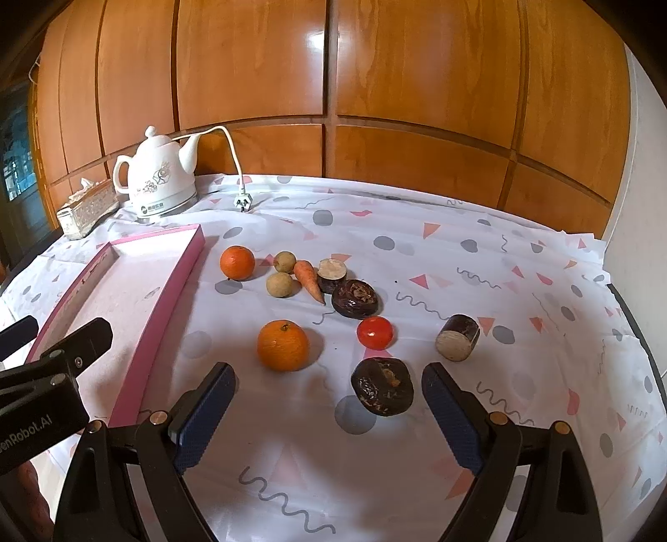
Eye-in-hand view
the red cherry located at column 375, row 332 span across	3 cm
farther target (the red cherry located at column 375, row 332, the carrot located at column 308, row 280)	the carrot
